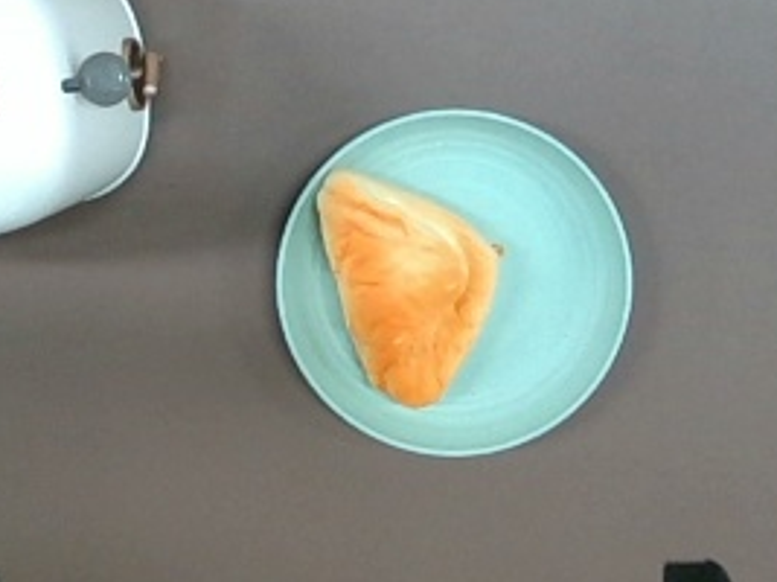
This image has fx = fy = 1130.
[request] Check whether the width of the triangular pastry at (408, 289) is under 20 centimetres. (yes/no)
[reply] Yes
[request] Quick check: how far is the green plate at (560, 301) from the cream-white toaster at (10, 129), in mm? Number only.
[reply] 319
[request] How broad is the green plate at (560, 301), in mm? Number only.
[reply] 203
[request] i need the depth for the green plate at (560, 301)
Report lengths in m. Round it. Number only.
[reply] 0.65
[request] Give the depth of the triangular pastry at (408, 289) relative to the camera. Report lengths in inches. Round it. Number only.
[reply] 24
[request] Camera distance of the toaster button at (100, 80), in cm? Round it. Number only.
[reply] 50
